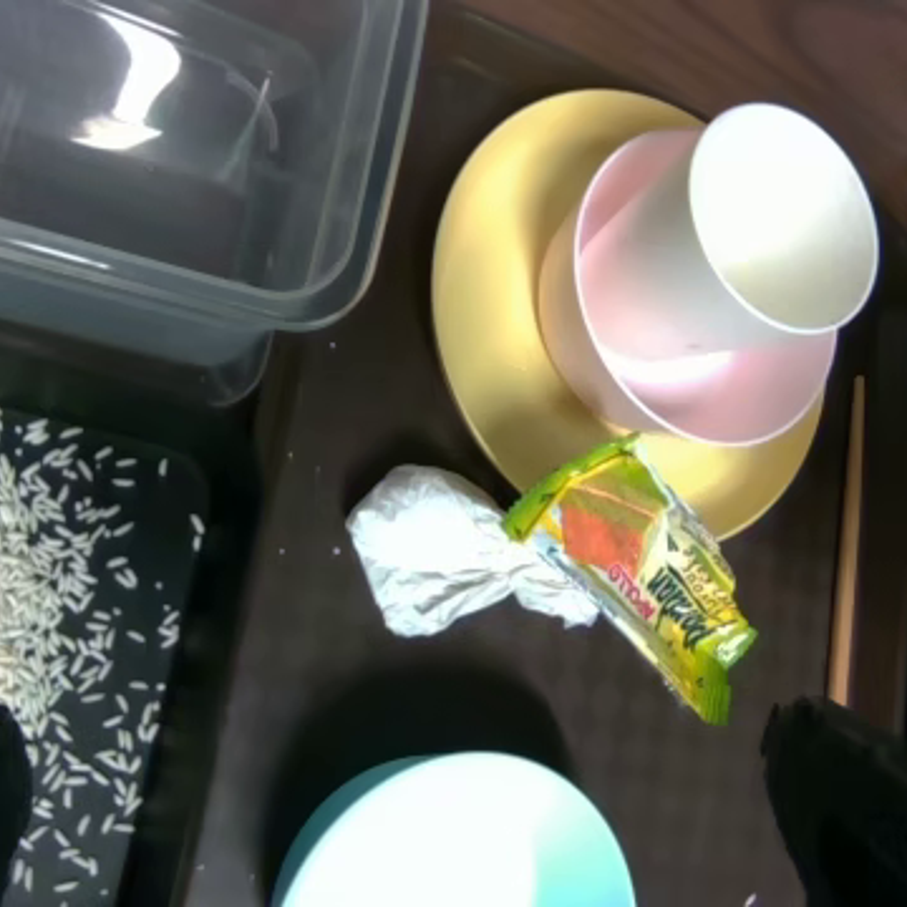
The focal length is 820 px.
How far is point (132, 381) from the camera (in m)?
0.263
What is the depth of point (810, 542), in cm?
35.9
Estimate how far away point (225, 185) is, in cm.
28.4
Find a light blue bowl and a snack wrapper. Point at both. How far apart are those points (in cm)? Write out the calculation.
Light blue bowl: pixel (462, 830), depth ≈ 27.4 cm
Snack wrapper: pixel (605, 520), depth ≈ 27.9 cm
Offset in the image plane ≈ 11.5 cm
Depth offset = 27.9 - 27.4 = 0.5 cm
Straight-line distance = √(offset in the image plane² + depth offset²) = √(11.5² + 0.5²) = 11.5 cm
